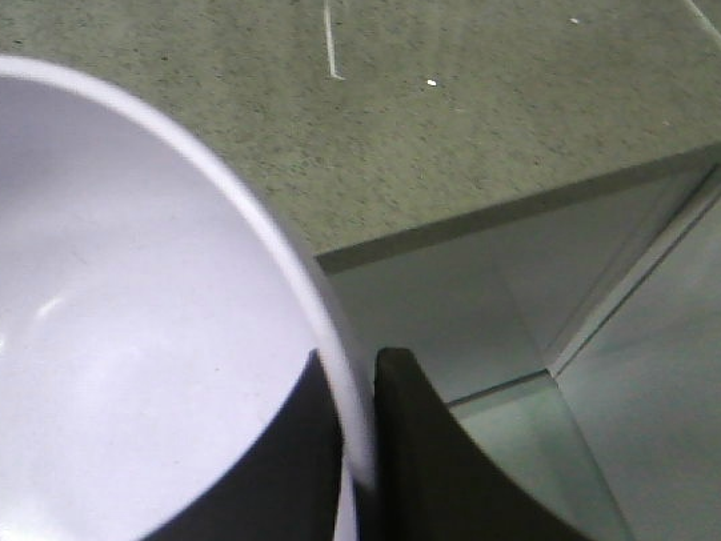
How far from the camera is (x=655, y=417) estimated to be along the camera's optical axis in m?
0.877

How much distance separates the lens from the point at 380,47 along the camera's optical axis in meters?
0.539

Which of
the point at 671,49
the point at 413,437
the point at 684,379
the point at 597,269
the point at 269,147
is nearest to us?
the point at 413,437

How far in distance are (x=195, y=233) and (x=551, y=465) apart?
114.2 centimetres

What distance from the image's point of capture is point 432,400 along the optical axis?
0.098 meters

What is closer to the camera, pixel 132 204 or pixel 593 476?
pixel 132 204

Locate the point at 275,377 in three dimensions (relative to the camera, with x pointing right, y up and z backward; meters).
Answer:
(-0.020, -0.025, -0.159)

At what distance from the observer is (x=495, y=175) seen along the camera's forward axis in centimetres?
47.9

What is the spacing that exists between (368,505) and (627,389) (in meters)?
0.918

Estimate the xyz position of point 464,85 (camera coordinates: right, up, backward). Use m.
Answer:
(0.083, 0.147, -0.518)

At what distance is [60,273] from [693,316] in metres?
0.700

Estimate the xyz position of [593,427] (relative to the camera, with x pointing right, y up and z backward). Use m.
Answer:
(0.380, -0.254, -1.098)

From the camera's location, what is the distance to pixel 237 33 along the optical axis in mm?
548

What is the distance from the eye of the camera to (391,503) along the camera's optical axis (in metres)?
0.088

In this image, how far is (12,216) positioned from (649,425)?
900mm

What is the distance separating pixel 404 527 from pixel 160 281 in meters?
0.113

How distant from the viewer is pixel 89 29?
55.1 cm

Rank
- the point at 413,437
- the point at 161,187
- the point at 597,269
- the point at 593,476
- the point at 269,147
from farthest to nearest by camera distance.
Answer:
1. the point at 593,476
2. the point at 597,269
3. the point at 269,147
4. the point at 161,187
5. the point at 413,437

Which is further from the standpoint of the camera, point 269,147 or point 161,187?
point 269,147

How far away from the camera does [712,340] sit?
2.297 feet

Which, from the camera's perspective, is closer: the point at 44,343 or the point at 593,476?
the point at 44,343

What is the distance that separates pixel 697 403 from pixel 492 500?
2.601ft

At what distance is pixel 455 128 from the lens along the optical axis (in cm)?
49.9
